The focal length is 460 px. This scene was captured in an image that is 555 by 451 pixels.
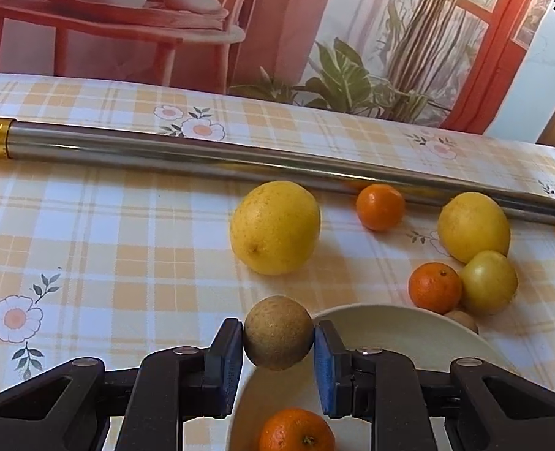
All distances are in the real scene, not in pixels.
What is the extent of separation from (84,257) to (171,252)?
0.182ft

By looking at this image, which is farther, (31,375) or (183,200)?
(183,200)

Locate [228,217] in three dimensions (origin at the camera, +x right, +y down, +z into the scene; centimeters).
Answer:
(-3.5, -0.6, 32.1)

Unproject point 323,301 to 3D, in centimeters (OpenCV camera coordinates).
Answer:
(3.0, 4.8, 29.0)

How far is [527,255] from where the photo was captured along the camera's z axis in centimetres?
38.7

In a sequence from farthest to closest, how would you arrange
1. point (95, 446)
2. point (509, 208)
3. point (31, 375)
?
point (509, 208), point (31, 375), point (95, 446)

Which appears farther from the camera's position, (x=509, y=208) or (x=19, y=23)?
(x=19, y=23)

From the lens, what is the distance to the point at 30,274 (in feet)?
0.793

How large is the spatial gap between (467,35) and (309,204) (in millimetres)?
600

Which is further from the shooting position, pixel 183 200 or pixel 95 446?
pixel 183 200

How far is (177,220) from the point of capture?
307mm

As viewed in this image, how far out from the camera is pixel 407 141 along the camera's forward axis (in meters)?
0.486

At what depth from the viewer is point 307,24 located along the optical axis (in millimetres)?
685

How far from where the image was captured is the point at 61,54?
0.665m

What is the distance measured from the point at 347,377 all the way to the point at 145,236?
0.212 m

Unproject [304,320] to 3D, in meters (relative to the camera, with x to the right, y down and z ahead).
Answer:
(0.009, 0.031, 0.149)

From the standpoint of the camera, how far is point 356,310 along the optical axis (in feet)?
0.832

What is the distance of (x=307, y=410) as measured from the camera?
20.0cm

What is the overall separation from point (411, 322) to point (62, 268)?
0.212 m

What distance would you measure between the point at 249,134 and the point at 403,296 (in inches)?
7.83

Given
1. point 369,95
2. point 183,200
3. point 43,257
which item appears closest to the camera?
point 43,257

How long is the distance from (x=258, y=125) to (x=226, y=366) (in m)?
0.340

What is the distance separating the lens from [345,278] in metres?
0.310
